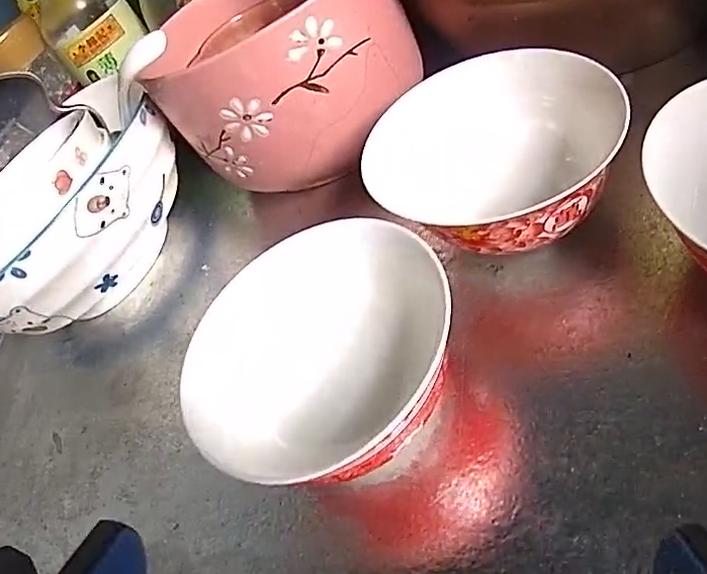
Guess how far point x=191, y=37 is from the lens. about 36.4 cm
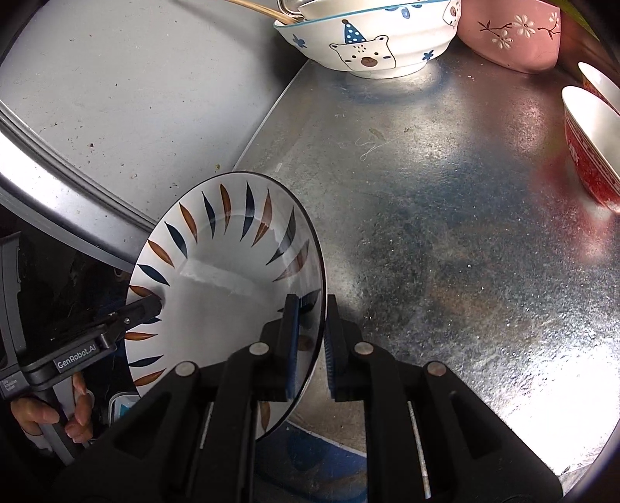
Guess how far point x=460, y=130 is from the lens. about 13.6 cm
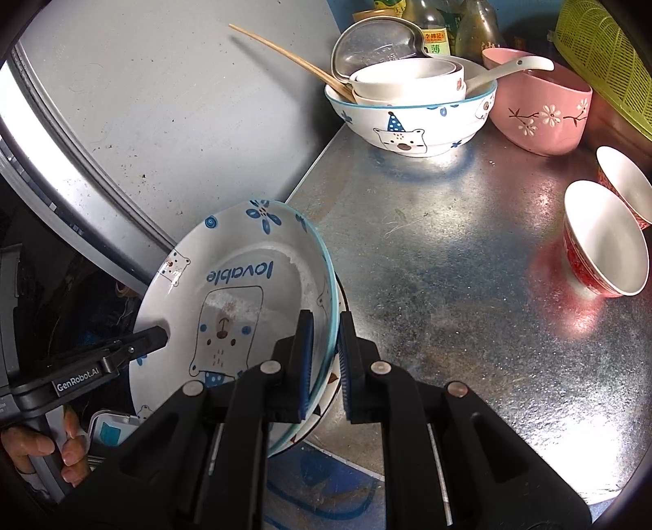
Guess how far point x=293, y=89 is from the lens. about 30.9 cm
